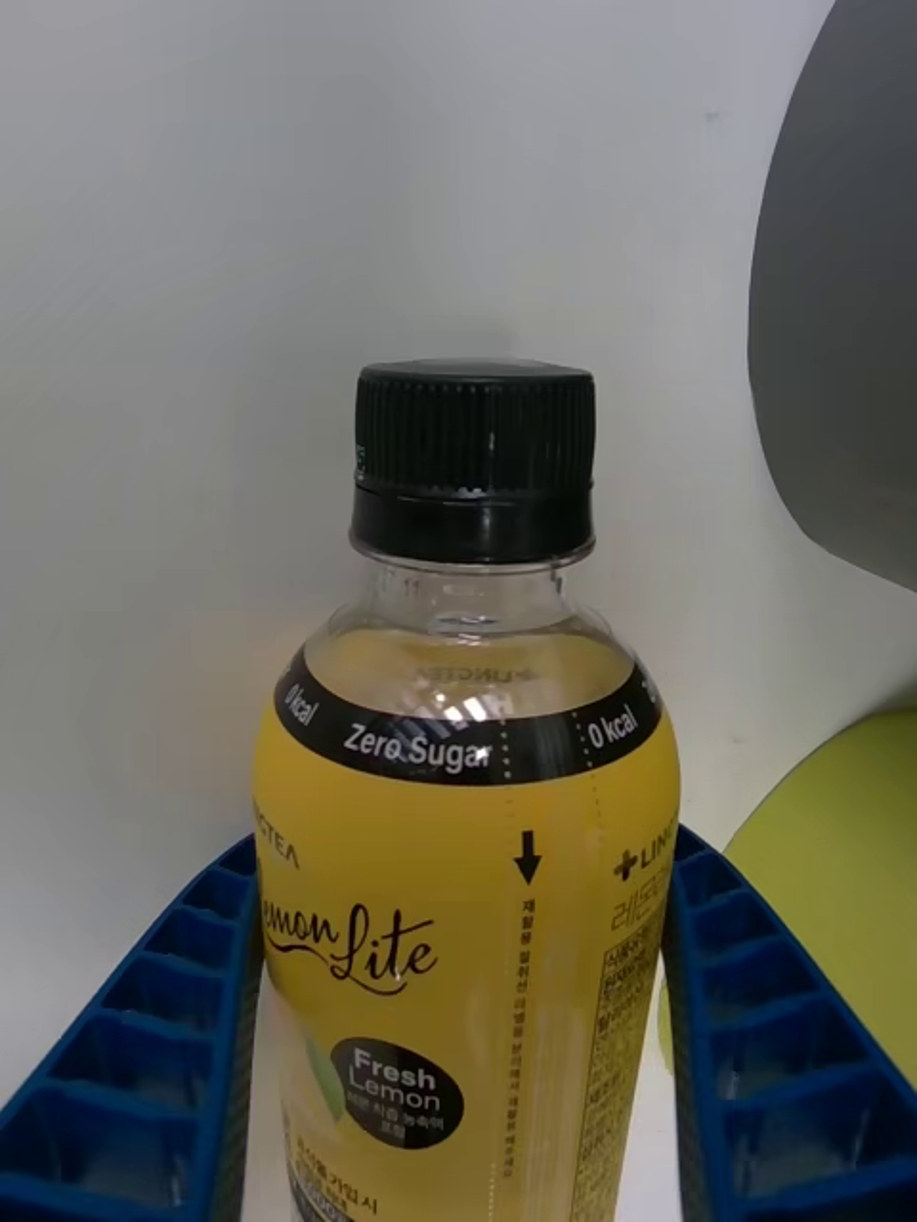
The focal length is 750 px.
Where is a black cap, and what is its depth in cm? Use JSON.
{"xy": [430, 461], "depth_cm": 9.5}
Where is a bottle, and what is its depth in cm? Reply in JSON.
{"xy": [467, 833], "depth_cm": 9.4}
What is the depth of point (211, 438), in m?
0.112
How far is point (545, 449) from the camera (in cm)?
9.6
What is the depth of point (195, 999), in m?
0.106
